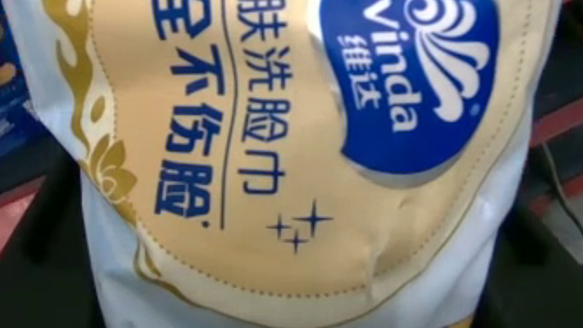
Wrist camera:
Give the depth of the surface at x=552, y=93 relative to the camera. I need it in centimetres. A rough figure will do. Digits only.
83
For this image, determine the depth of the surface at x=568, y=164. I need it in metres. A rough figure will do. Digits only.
1.20
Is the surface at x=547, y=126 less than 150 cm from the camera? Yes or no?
yes
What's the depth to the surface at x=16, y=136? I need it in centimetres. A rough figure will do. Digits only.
36
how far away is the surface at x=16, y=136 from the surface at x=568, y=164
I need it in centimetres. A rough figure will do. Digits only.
110
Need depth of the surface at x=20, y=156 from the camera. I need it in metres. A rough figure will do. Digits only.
0.38
